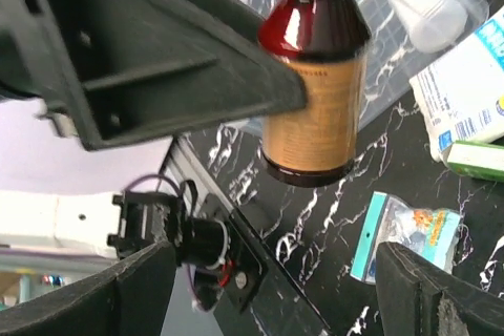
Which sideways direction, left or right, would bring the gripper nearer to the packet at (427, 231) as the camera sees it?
right
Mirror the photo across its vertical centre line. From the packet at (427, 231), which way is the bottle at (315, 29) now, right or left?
right
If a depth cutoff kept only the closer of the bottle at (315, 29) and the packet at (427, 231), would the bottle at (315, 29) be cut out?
no
